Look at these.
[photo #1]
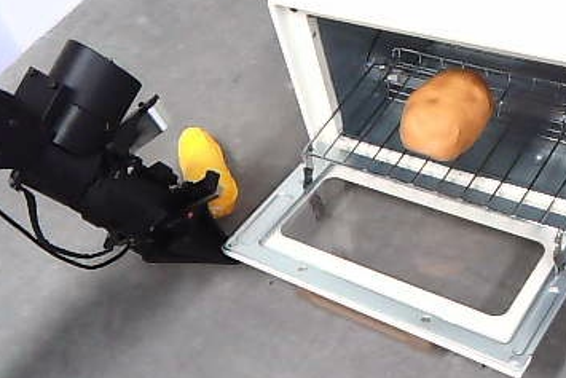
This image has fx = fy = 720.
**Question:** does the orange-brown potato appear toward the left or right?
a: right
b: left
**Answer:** a

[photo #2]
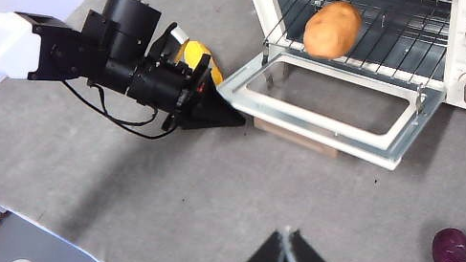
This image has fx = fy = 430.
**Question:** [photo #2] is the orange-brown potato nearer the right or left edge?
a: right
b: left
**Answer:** a

